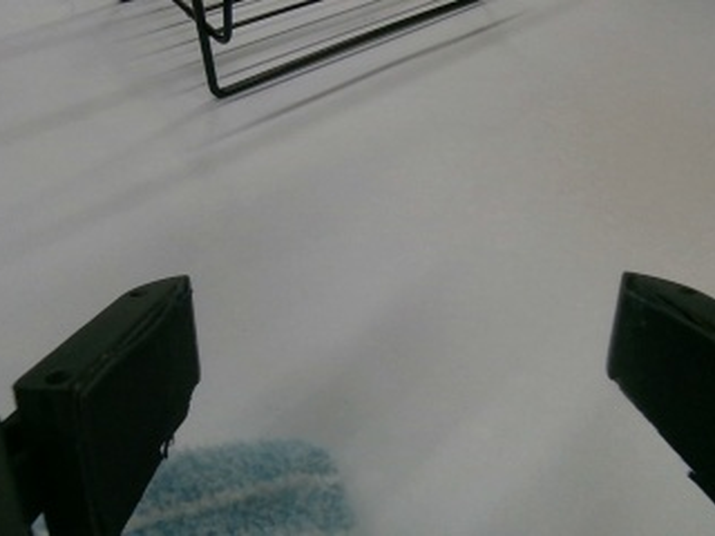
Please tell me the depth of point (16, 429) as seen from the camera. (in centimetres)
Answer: Roughly 6.5 centimetres from the viewpoint.
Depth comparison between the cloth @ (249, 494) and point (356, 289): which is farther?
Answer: Point (356, 289) is deeper.
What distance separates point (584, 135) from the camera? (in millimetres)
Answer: About 244 millimetres.
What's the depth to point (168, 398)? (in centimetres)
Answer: Its depth is about 8.5 centimetres.
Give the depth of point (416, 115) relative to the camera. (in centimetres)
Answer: Around 24.0 centimetres.
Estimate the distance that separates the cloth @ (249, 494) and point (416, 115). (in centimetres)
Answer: Best guess: 18.5 centimetres.
